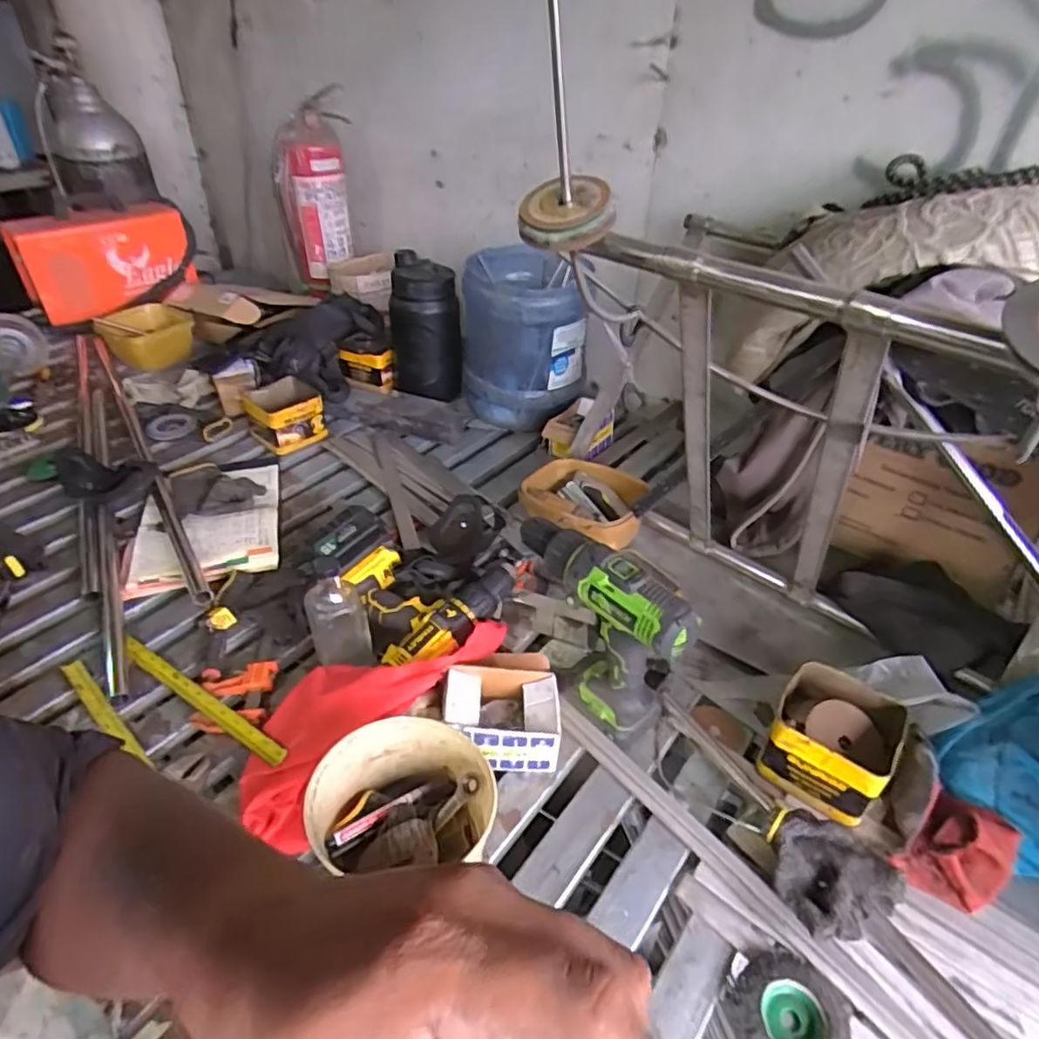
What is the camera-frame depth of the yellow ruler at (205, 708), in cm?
77.0
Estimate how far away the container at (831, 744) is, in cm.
71.2
